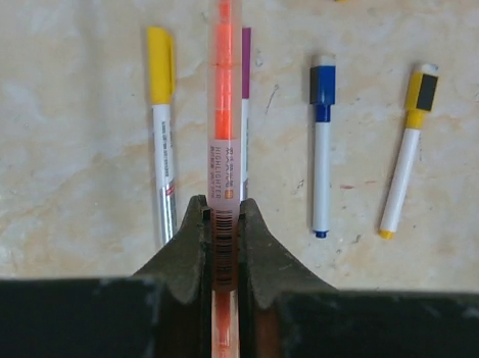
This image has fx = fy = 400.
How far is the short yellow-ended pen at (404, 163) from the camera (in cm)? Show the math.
True size: about 11.2 cm
Opposite edges: (388, 239), (427, 63)
Apparent size = sqrt((427 - 388)^2 + (239 - 63)^2) = 180 px
Distance = focal length * true size / apparent size = 400 * 11.2 / 180 = 24.9 cm
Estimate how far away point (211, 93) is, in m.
0.12
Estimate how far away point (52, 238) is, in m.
0.22
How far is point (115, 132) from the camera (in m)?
0.23
